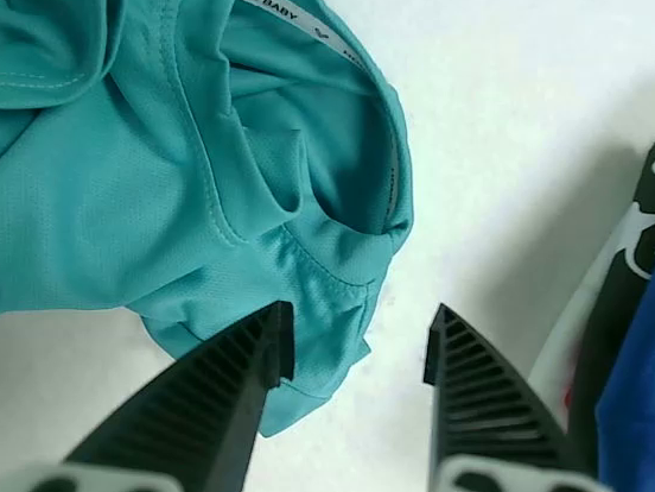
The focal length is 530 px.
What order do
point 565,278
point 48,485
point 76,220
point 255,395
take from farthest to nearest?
point 565,278, point 76,220, point 255,395, point 48,485

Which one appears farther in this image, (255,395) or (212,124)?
(212,124)

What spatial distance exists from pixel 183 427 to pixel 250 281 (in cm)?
12.3

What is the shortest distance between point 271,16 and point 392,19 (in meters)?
0.046

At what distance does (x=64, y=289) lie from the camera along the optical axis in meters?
0.192

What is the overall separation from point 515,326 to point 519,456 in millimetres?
157

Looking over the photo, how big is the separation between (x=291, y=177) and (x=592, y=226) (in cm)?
12.6

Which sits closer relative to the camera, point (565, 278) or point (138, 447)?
point (138, 447)

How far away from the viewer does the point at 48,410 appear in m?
0.229

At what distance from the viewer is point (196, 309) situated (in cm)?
21.3

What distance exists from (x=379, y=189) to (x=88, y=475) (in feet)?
0.526

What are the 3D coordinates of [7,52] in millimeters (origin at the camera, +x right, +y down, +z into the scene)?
(-111, -67, 185)

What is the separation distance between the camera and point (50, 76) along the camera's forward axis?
0.181 metres

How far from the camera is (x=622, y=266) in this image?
0.194 m

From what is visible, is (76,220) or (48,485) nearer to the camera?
(48,485)

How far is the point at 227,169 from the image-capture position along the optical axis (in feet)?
0.634

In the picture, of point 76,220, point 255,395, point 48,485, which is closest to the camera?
point 48,485

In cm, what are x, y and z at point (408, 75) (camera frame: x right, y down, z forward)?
(3.2, -6.6, 20.9)

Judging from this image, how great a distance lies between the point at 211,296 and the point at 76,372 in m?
0.071

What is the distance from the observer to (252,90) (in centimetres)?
20.7

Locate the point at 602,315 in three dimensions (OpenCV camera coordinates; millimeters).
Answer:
(99, 25, 194)

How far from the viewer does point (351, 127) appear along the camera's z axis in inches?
8.31

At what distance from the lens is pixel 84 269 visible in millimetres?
193
